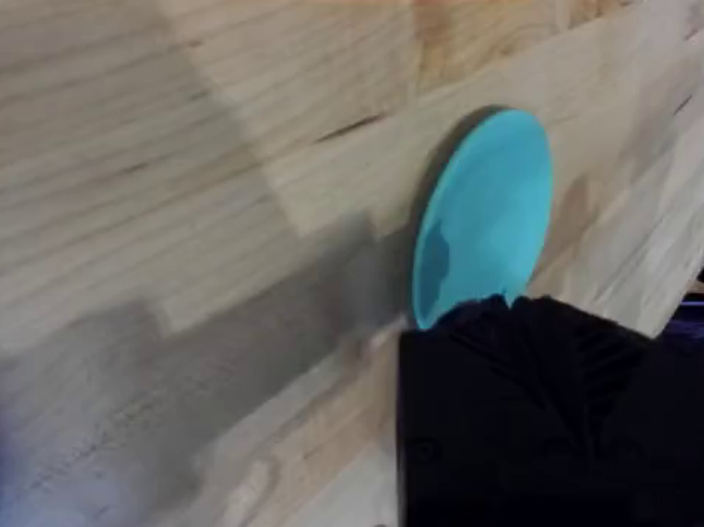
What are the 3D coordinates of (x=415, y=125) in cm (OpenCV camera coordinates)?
(2.3, -5.0, 19.3)

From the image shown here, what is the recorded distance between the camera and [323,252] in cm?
17.8

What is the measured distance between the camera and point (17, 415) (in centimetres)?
12.3

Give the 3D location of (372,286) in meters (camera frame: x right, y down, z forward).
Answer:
(0.008, 0.009, 0.203)

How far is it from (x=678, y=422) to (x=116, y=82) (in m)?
0.15

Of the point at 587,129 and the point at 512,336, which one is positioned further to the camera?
the point at 587,129

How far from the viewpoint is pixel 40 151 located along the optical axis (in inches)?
4.38

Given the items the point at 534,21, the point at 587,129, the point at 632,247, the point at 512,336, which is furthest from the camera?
the point at 632,247

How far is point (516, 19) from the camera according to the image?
0.725ft

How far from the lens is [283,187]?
15.8 centimetres

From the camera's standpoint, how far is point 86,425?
136 millimetres

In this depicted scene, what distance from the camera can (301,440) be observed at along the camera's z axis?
199 mm

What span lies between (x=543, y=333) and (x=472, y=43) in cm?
11.3

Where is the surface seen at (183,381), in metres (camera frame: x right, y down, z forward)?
(-0.047, 0.033, 0.153)

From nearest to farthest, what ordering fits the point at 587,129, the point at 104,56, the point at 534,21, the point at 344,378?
the point at 104,56 → the point at 344,378 → the point at 534,21 → the point at 587,129

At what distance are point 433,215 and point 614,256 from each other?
0.945ft

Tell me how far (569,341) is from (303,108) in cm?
10.6

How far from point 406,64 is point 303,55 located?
0.05 meters

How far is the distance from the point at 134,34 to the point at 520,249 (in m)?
0.21

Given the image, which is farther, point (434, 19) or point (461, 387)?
point (434, 19)

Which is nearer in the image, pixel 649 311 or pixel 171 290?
pixel 171 290

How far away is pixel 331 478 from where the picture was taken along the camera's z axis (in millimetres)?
222

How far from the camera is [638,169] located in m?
0.41
